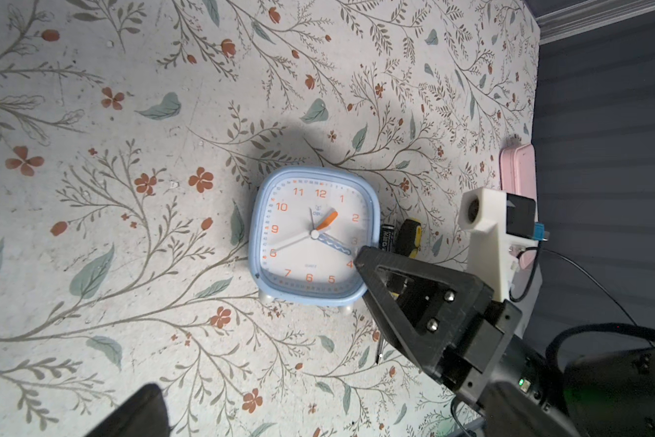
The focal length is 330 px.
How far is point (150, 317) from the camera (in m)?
0.210
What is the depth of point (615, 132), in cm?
60.0
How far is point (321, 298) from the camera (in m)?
0.221
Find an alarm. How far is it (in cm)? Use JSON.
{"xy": [318, 215], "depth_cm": 22.8}
